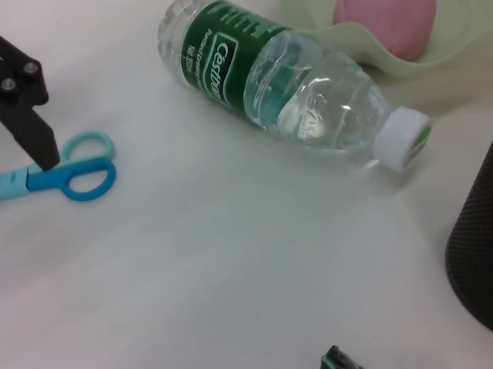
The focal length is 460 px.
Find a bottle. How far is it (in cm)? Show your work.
Pixel: (295, 86)
Opposite edges: (269, 130), (314, 40)
Apparent size = sqrt((314 - 269)^2 + (130 - 40)^2) = 101 px
Actual size: about 5.6 cm
Depth = focal length * actual size / apparent size = 460 * 5.6 / 101 = 25.5 cm
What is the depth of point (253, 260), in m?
0.251
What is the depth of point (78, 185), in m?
0.292
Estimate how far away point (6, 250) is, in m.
0.272
